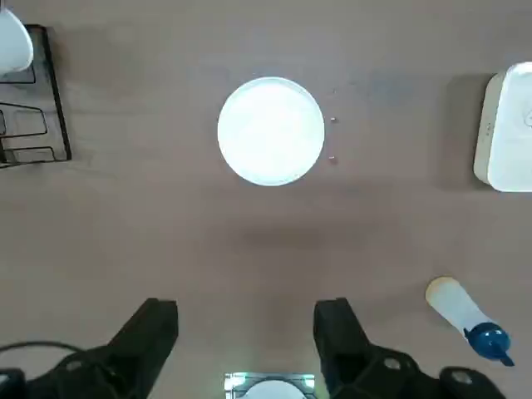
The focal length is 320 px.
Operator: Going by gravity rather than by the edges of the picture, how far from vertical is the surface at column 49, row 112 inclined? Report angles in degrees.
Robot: 90
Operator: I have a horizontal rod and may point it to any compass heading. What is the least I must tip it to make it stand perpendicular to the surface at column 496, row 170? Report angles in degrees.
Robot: 88
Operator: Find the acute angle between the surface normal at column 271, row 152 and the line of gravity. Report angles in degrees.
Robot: 4
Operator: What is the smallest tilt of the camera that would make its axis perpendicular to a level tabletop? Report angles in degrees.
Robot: 14
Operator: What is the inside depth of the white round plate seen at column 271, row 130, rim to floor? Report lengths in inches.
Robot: 0.6
